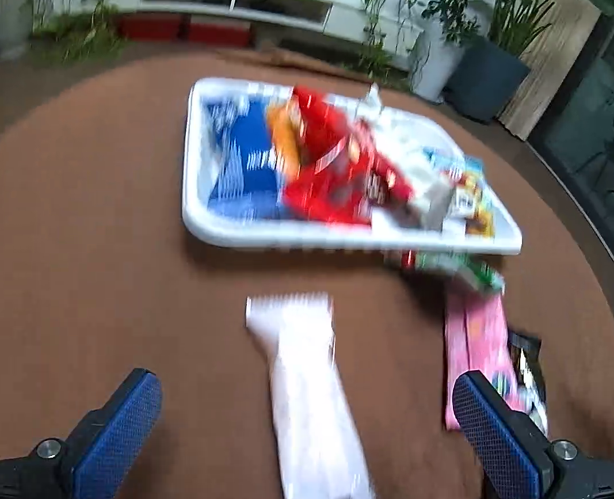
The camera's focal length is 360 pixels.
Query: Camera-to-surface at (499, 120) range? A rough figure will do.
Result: about 2469 mm
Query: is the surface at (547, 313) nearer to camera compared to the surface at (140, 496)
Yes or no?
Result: no
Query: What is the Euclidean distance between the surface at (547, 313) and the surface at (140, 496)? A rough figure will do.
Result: about 370 mm
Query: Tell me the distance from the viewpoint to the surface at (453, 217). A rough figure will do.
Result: about 280 mm
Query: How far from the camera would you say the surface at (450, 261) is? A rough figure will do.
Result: about 234 mm
